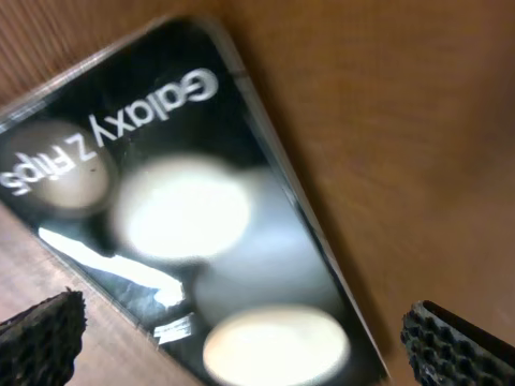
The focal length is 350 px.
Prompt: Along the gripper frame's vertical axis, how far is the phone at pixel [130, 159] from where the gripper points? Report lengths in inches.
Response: up by 1.6 inches

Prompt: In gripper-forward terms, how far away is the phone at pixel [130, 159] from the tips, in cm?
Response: 1.4 centimeters

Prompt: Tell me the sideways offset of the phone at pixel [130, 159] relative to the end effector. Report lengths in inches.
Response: left by 1.2 inches

